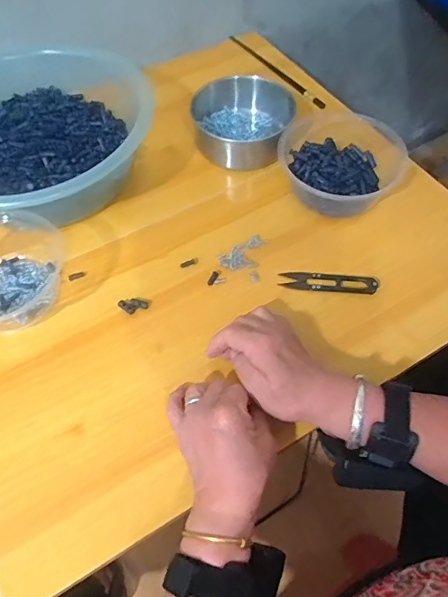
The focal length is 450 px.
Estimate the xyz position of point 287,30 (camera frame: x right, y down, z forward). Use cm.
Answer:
(10.9, -45.9, 77.7)

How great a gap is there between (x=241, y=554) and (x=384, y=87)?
0.968 meters

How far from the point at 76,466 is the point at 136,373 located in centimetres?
9.4

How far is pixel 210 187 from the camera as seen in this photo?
587 mm

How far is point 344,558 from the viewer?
72.8 cm

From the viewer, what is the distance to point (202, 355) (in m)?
0.434

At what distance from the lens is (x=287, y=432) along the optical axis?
390 millimetres

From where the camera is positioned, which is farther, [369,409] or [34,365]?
[34,365]

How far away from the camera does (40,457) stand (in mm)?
385

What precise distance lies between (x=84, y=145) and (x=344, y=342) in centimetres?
38.5

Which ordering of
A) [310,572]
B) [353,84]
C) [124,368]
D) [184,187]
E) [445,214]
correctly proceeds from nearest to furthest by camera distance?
1. [124,368]
2. [445,214]
3. [184,187]
4. [310,572]
5. [353,84]

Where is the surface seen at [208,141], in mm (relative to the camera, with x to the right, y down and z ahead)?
(-19, -191, 553)

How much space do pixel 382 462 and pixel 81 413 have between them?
26.3cm

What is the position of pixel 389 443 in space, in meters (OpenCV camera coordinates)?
(0.128, 0.111, 0.350)

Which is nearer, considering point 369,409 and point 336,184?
point 369,409

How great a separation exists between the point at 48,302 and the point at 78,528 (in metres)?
0.218

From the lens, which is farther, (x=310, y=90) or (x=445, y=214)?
(x=310, y=90)

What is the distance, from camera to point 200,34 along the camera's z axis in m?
0.681

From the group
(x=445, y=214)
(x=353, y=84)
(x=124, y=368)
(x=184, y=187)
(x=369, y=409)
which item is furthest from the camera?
(x=353, y=84)

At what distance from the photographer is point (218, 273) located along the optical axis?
0.483 m

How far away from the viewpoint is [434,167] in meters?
1.151

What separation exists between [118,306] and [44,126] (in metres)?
0.263

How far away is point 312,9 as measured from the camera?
0.760 m
